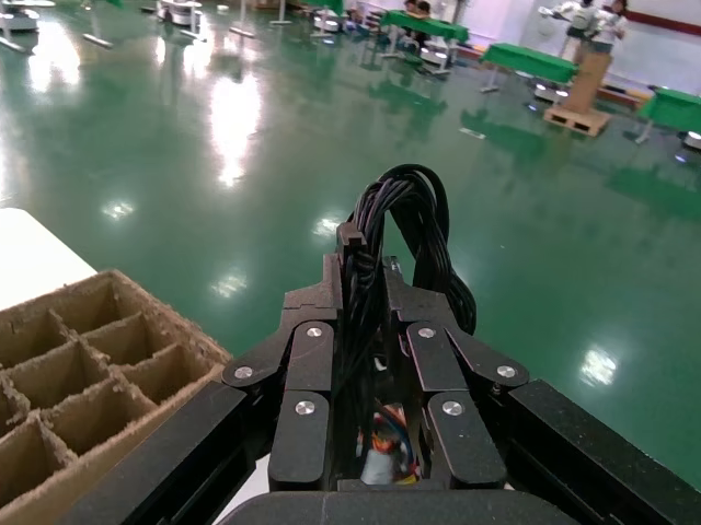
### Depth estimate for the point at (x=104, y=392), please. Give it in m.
0.549 meters

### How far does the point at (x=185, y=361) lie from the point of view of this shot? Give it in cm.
62.6 centimeters

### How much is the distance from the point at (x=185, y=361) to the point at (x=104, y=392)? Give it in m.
0.107 meters

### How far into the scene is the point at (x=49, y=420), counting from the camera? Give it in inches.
19.8 inches

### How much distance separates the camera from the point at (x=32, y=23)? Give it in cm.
481.0 centimeters

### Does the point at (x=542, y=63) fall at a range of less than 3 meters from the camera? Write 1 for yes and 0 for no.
0

